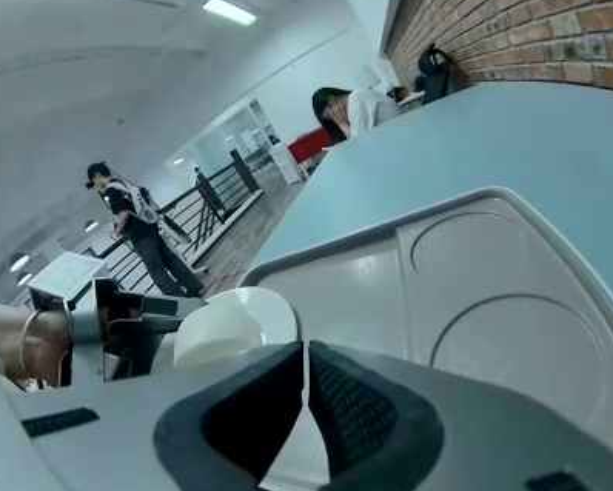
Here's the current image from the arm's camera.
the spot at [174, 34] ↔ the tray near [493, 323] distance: 492 cm
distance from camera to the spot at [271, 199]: 443 cm
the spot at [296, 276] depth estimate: 28 cm
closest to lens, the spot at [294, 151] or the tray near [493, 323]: the tray near [493, 323]
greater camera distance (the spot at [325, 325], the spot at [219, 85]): the spot at [219, 85]
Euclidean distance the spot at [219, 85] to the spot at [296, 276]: 546 cm
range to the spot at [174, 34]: 267 cm
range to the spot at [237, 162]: 484 cm
